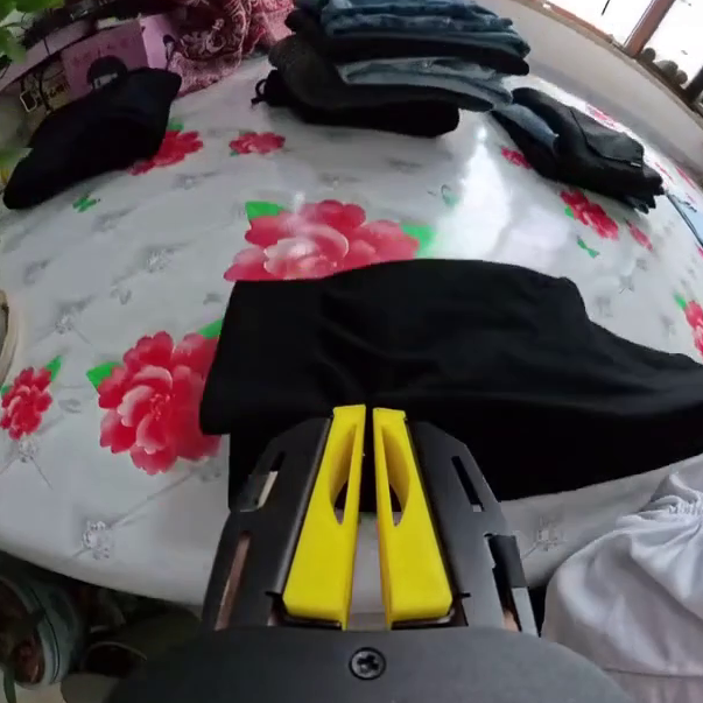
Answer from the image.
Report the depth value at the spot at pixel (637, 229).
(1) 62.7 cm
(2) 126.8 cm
(1)
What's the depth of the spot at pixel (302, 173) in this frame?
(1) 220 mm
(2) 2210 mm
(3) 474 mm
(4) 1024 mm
(3)
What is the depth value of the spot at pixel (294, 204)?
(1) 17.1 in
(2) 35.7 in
(1)
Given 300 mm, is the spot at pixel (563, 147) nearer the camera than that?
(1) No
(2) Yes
(1)
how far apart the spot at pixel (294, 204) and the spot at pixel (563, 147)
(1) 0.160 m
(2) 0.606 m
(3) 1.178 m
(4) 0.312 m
(2)
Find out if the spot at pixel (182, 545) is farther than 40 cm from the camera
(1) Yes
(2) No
(2)
